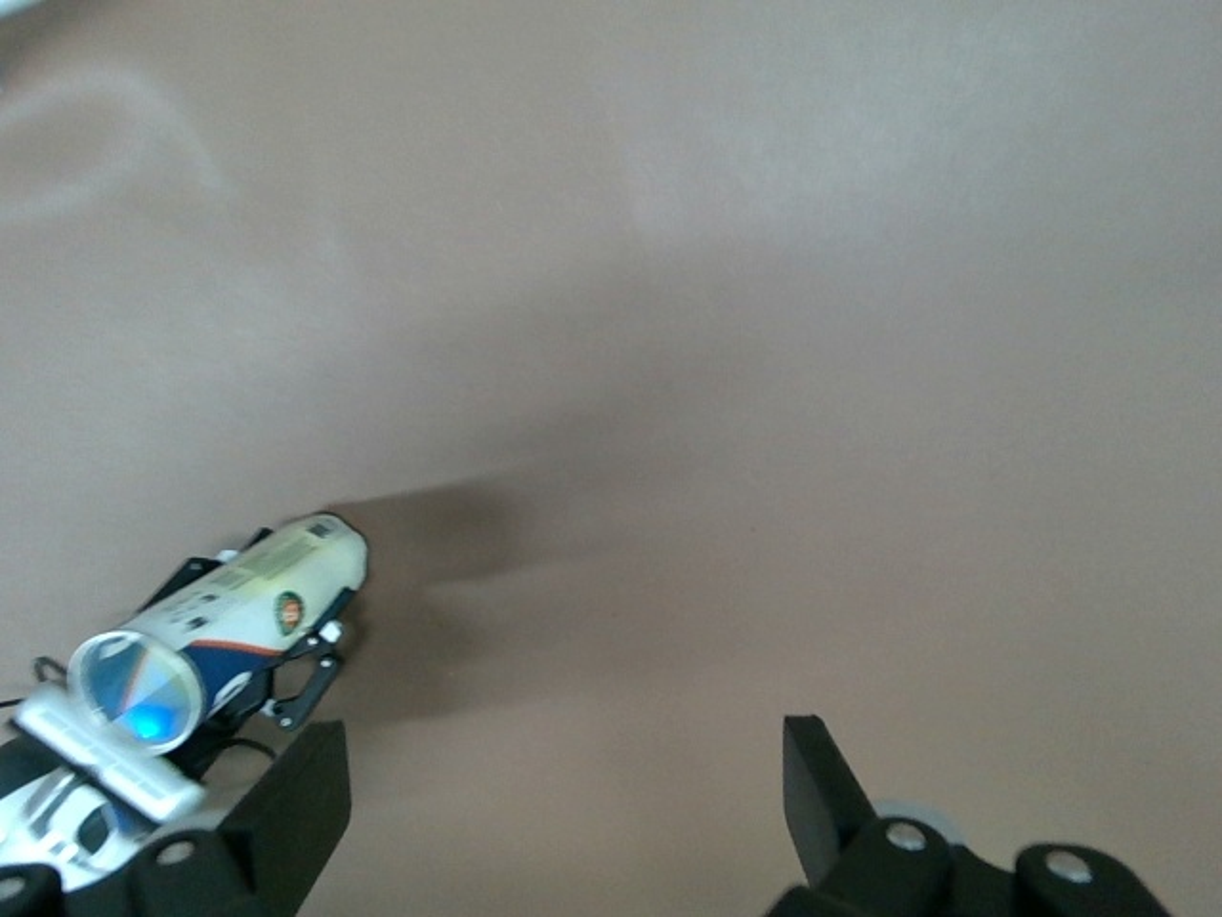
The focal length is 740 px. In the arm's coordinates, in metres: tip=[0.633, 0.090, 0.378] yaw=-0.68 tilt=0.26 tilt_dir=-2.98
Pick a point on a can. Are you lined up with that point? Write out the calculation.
Can: pixel (247, 593)
Spot straight below the gripper: (685, 387)
Offset right in the picture ~ -0.257 m
Offset up in the picture ~ -0.106 m
Picture right, in the arm's axes = (cos(yaw), sin(yaw)) = (cos(-0.68), sin(-0.68)) = (0.778, -0.629)
Picture up, in the arm's axes = (-sin(yaw), cos(yaw)) = (0.629, 0.778)
Move = offset right * picture right + offset up * picture up = -0.257 * (0.778, -0.629) + (-0.106) * (0.629, 0.778) = (-0.267, 0.079) m
Target = tip + move = (0.633, 0.090) + (-0.267, 0.079) = (0.366, 0.169) m
Distance to move = sqrt((-0.267)**2 + 0.079**2) = 0.278 m
Lined up (within 0.02 m)? 0.278 >= 0.02, so no
